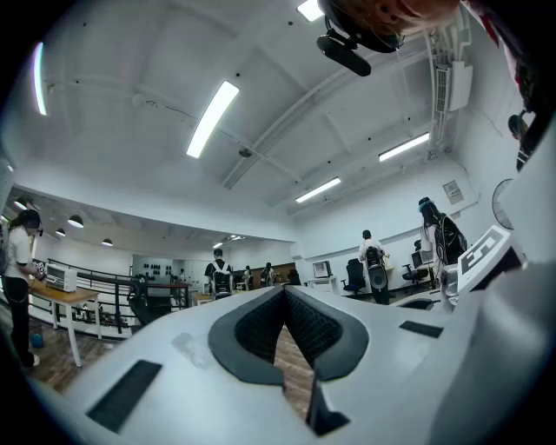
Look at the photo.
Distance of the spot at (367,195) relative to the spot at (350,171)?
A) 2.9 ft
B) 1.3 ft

A)

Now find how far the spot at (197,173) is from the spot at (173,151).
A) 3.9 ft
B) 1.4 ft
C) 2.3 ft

C)

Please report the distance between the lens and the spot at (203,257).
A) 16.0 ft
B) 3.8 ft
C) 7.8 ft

A)

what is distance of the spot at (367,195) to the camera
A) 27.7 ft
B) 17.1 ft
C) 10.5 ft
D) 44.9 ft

C)

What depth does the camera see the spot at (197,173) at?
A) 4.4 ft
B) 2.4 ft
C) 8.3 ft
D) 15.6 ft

C)

